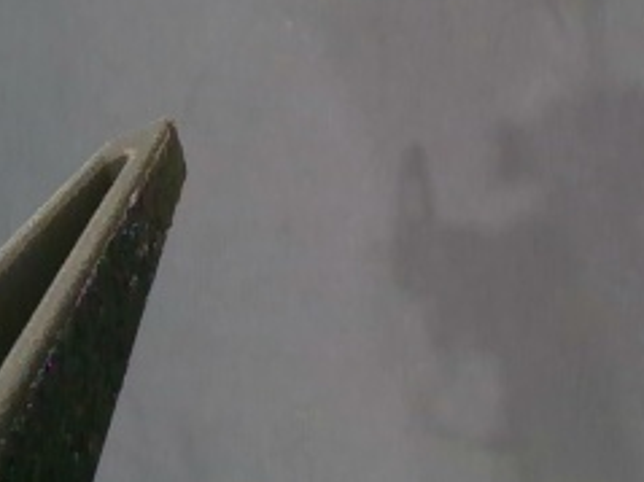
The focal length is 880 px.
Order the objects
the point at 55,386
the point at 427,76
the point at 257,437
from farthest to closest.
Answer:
the point at 257,437, the point at 427,76, the point at 55,386

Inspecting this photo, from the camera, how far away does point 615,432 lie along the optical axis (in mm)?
325

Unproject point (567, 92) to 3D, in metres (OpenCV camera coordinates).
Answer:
(0.089, -0.054, 0.306)

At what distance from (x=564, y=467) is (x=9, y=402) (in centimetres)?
28.5

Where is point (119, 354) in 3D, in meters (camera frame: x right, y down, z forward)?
(-0.023, 0.013, 0.107)

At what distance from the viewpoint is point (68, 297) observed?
0.093m

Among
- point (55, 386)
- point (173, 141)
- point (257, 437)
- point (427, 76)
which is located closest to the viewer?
point (55, 386)

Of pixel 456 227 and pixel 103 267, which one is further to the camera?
pixel 456 227

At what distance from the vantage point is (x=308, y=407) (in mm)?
346

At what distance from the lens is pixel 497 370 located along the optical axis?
1.081ft

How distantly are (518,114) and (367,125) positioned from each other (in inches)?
2.19

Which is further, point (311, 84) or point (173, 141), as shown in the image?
point (311, 84)

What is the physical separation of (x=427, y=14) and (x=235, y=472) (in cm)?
19.2

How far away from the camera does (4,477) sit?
0.081 m

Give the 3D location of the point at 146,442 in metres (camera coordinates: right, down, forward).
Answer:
(-0.067, 0.079, 0.365)

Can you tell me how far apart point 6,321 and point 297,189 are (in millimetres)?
238

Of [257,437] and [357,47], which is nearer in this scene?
[357,47]

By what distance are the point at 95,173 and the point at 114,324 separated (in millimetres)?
20

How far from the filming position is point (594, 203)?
1.022ft

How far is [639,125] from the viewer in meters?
0.303

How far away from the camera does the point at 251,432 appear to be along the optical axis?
353mm

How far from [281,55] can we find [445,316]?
0.377 ft

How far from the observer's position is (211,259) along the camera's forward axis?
0.343 m
